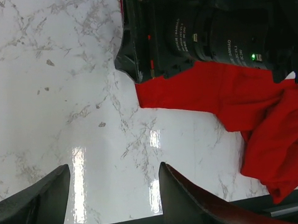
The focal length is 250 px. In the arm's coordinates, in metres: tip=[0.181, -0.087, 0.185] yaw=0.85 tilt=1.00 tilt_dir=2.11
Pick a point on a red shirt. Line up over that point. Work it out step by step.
Red shirt: at (263, 126)
Spot straight below the gripper: (53, 161)
Gap right in the picture ≈ 0.367 m
Gap up in the picture ≈ 0.055 m
Picture right, in the arm's axes = (cos(yaw), sin(yaw)) = (cos(0.85), sin(0.85)) = (0.660, 0.751)
Picture up, in the arm's axes = (-sin(yaw), cos(yaw)) = (-0.751, 0.660)
Move = gap right × picture right + gap up × picture up = 0.367 × (0.660, 0.751) + 0.055 × (-0.751, 0.660) = (0.201, 0.312) m
Goal = tip + move = (0.181, -0.087) + (0.201, 0.312) = (0.382, 0.225) m
Distance to move = √(0.201² + 0.312²) = 0.371 m
Lined up to begin with (within 0.02 m)? 0.371 ≥ 0.02, so no
